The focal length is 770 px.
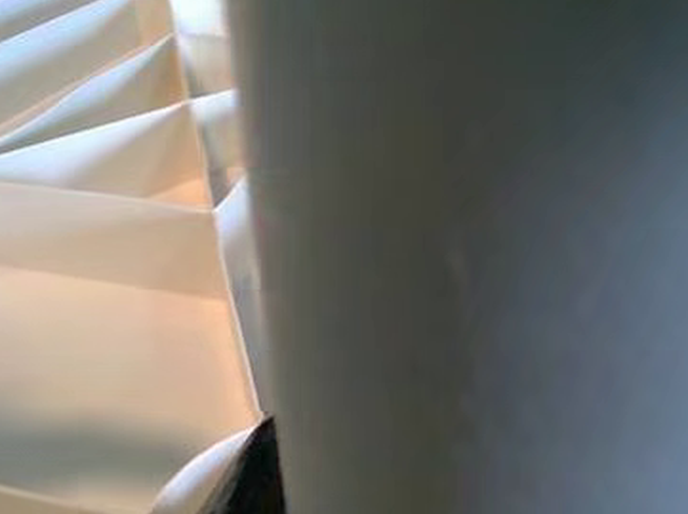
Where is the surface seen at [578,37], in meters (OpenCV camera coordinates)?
(0.013, -0.012, 0.043)

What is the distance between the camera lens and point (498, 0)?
44 millimetres

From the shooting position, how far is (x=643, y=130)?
0.142 feet

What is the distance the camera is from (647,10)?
0.042 m

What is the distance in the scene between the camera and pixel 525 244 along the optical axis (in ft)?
0.156

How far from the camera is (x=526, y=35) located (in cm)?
4.4

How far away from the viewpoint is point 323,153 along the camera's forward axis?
5.0 cm

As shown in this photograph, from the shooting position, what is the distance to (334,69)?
49 mm

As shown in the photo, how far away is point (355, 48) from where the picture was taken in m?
0.048

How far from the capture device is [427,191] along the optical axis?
1.90 inches

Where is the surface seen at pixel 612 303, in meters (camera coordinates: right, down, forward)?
(0.017, 0.003, 0.047)

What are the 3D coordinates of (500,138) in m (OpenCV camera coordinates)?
(0.009, -0.007, 0.046)
